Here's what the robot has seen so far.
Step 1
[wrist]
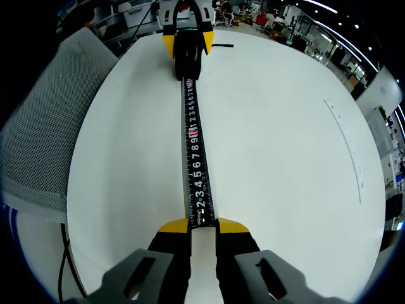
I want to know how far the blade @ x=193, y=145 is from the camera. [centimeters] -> 14.8
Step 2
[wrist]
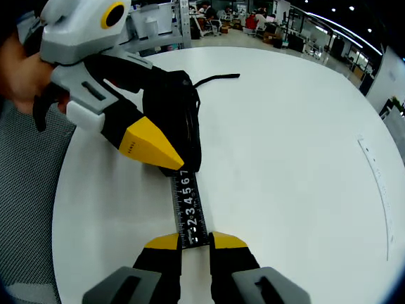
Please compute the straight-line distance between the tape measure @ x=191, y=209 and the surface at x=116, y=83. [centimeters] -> 15.8
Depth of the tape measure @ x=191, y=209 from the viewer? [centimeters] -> 11.6
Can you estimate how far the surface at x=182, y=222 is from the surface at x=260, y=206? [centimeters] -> 7.6
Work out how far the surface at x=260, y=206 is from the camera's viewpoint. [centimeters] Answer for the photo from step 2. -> 13.2
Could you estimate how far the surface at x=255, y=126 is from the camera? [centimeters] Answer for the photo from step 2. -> 19.2
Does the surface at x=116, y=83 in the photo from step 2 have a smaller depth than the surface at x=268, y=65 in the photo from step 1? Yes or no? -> Yes
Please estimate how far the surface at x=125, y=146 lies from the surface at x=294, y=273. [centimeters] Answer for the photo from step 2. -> 19.0
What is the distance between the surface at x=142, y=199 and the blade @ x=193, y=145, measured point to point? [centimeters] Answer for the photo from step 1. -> 8.3
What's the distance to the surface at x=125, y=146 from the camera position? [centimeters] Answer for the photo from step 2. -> 9.3
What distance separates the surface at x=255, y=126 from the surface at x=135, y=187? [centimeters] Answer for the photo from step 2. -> 16.8
